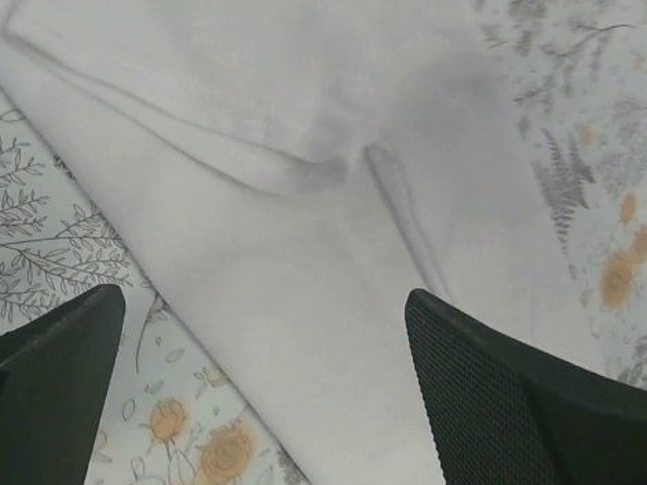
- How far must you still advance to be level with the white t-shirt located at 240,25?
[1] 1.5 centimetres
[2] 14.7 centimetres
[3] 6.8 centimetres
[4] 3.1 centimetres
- 2
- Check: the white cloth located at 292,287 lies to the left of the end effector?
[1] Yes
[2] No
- 2
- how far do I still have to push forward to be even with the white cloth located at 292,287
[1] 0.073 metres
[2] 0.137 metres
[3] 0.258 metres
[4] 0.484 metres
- 1
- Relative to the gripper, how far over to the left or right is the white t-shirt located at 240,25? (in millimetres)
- 11 millimetres to the left
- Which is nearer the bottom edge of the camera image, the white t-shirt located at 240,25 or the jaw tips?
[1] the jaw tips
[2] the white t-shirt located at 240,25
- 1
